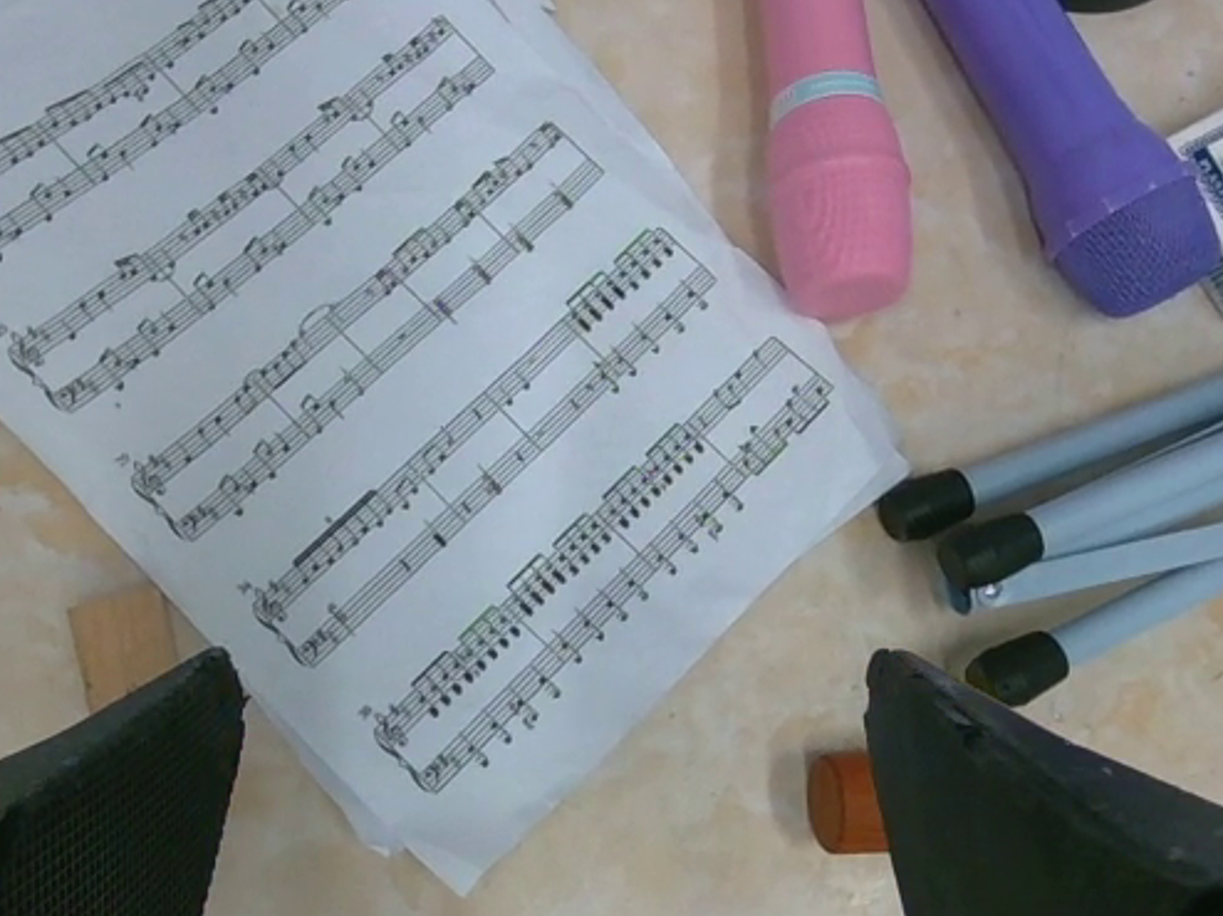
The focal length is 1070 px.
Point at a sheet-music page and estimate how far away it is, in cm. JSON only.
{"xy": [461, 429], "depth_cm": 33.7}
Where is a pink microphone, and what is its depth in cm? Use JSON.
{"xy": [840, 174], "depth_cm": 32.5}
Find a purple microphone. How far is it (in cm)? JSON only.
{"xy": [1125, 224], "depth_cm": 33.4}
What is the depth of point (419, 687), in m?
0.321
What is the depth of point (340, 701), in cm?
31.8
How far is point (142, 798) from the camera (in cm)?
11.2
